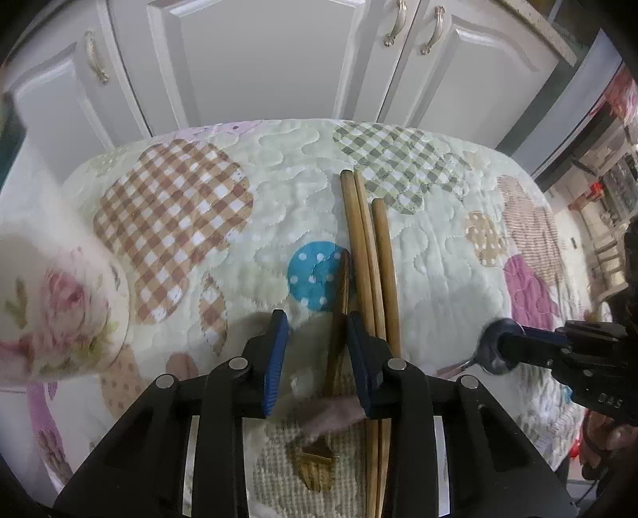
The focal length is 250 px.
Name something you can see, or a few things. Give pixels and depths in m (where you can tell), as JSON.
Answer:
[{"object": "floral cup", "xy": [60, 310]}, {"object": "quilted cloth", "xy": [279, 191], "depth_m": 0.155}]

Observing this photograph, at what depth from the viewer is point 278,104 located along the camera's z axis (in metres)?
0.358

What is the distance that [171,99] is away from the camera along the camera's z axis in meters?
0.282

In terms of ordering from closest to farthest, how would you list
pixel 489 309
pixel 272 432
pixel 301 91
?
1. pixel 272 432
2. pixel 489 309
3. pixel 301 91

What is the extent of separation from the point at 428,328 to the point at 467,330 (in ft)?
0.106

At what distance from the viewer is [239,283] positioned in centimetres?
13.0

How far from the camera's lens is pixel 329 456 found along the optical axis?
0.321ft

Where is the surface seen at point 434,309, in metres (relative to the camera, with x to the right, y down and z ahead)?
(0.073, 0.030, 0.137)

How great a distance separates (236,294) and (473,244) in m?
0.169

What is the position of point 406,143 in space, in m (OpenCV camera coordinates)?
(0.080, -0.103, 0.188)

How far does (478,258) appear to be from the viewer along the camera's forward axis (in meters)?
0.155

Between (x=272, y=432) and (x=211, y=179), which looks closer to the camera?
(x=272, y=432)

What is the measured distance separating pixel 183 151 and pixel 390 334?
0.195m

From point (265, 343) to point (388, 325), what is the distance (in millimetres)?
69

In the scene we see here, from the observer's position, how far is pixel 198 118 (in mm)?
339

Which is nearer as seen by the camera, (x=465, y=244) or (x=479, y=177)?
(x=465, y=244)

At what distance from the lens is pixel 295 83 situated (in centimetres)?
32.3

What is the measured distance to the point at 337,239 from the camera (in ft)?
0.482
